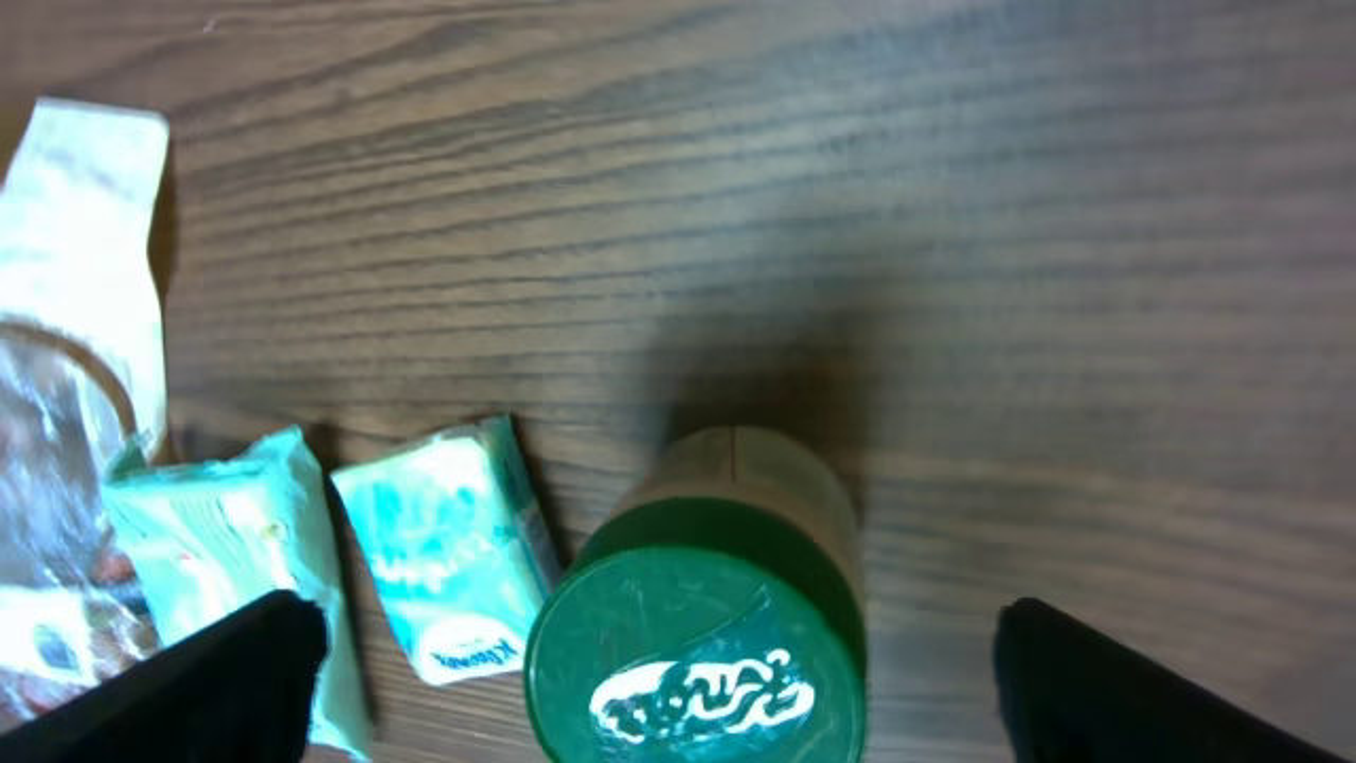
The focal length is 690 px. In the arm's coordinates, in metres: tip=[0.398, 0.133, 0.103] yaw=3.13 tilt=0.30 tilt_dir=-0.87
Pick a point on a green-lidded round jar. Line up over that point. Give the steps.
Green-lidded round jar: pixel (693, 664)
Where the gripper would land: (706, 535)
Gap right in the image ≈ -0.001 m
Gap up in the image ≈ -0.022 m
Image right, in the arm's axes = (cos(yaw), sin(yaw)) = (cos(3.13), sin(3.13)) = (-1.000, 0.012)
Image up, in the arm's axes = (-sin(yaw), cos(yaw)) = (-0.012, -1.000)
Move = gap right × image right + gap up × image up = -0.001 × (-1.000, 0.012) + (-0.022) × (-0.012, -1.000) = (0.001, 0.022) m
Target = tip + move = (0.398, 0.133) + (0.001, 0.022) = (0.399, 0.155) m
Length of the move = √(0.001² + 0.022²) = 0.022 m
Lined up before the move (within 0.02 m)? 0.022 ≥ 0.02, so no
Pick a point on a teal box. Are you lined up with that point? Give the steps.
Teal box: pixel (439, 501)
Where the gripper would land: (706, 535)
Gap right in the image ≈ -0.085 m
Gap up in the image ≈ -0.021 m (as if seen from straight overhead; perspective puts the point's pixel above the landing spot)
Image right, in the arm's axes = (cos(yaw), sin(yaw)) = (cos(3.13), sin(3.13)) = (-1.000, 0.012)
Image up, in the arm's axes = (-sin(yaw), cos(yaw)) = (-0.012, -1.000)
Move = gap right × image right + gap up × image up = -0.085 × (-1.000, 0.012) + (-0.021) × (-0.012, -1.000) = (0.085, 0.020) m
Target = tip + move = (0.398, 0.133) + (0.085, 0.020) = (0.483, 0.153) m
Length of the move = √(0.085² + 0.020²) = 0.087 m
Lined up (within 0.02 m)? 0.087 ≥ 0.02, so no
